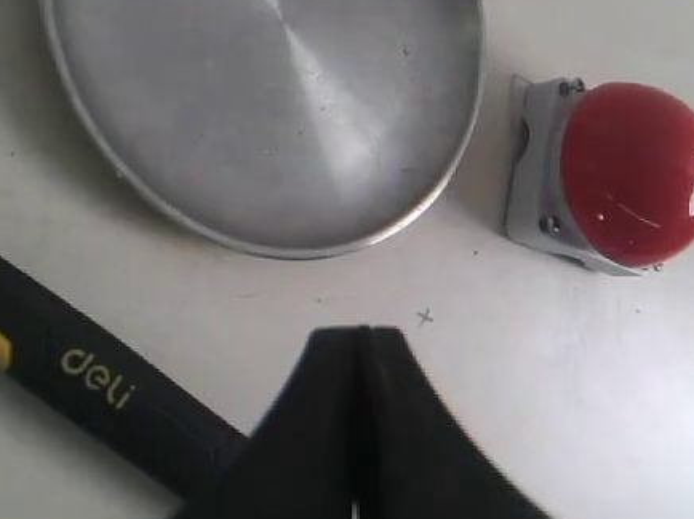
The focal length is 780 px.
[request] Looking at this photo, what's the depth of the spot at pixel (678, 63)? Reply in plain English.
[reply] Measured from the camera, the spot at pixel (678, 63) is 47.0 centimeters away.
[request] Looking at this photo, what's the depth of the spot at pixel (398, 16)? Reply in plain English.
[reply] Measured from the camera, the spot at pixel (398, 16) is 35.4 centimeters away.
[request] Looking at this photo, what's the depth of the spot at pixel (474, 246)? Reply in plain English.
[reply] Measured from the camera, the spot at pixel (474, 246) is 38.6 centimeters away.
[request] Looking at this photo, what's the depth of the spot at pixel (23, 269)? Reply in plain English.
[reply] Measured from the camera, the spot at pixel (23, 269) is 27.9 centimeters away.
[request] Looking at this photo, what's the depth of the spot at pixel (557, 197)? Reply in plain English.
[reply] Measured from the camera, the spot at pixel (557, 197) is 37.0 centimeters away.
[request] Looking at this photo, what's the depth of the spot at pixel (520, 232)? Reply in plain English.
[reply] Measured from the camera, the spot at pixel (520, 232) is 38.8 centimeters away.
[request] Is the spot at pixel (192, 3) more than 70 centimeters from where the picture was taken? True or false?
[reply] False
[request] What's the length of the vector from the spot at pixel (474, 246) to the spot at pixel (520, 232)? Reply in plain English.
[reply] The segment joining the spot at pixel (474, 246) and the spot at pixel (520, 232) has a length of 2.5 centimeters.
